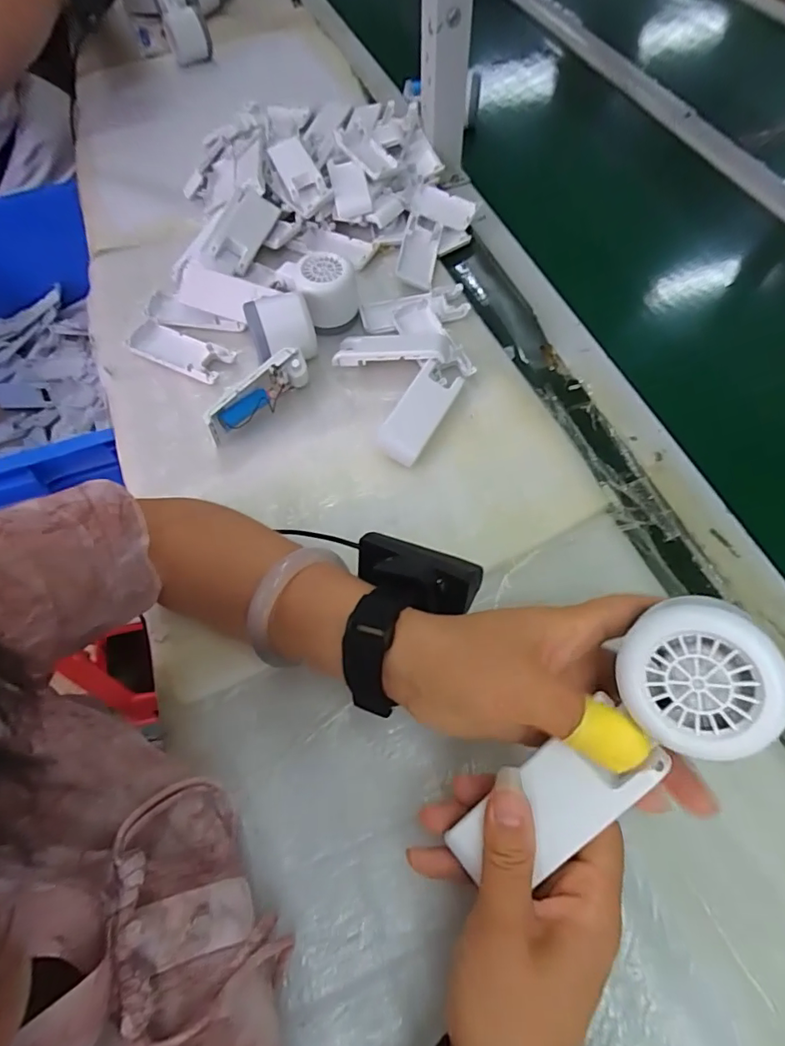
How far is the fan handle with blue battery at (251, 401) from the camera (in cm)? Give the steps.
Edge pixels: (209, 431), (304, 359)
Real size ~ 10.2 cm
Size in pixels = sqrt((304 - 209)**2 + (431 - 359)**2) = 119 px
Focal length ~ 510 px
Distance from the camera = focal length * real size / size in pixels = 510 * 10.2 / 119 = 43.7 cm
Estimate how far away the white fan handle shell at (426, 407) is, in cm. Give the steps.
Edge pixels: (458, 375), (401, 465)
Real size ~ 8.9 cm
Size in pixels = sqrt((458 - 401)**2 + (465 - 375)**2) = 107 px
Distance from the camera = focal length * real size / size in pixels = 510 * 8.9 / 107 = 42.4 cm
